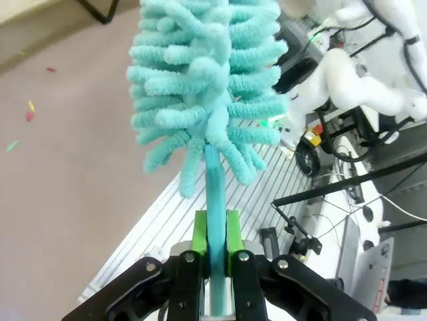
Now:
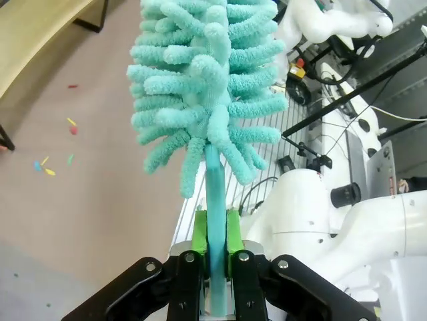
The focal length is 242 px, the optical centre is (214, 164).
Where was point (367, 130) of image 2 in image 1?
[370, 220]
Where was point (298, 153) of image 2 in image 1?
[286, 228]
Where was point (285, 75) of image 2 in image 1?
[297, 138]
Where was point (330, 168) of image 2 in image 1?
[318, 254]
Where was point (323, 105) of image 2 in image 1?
[330, 181]
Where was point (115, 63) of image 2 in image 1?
[105, 61]
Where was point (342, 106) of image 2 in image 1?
[350, 188]
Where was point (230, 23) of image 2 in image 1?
moved
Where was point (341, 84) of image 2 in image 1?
[355, 163]
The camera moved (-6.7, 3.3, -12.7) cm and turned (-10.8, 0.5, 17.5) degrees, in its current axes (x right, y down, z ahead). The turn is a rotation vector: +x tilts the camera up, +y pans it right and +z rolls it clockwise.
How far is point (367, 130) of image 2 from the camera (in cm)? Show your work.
Match in image 1: (370, 220)
Lens distortion: too large to triangulate
Depth: about 121.0 cm
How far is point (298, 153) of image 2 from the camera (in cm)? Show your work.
Match in image 1: (286, 228)
Lens distortion: small
Corrected for the turn = (286, 228) rotated by (10.8, -0.5, -17.5) degrees = (291, 158)
Parallax in x = 291 - 298 = -7 px, too small to triangulate
Depth: about 88.5 cm
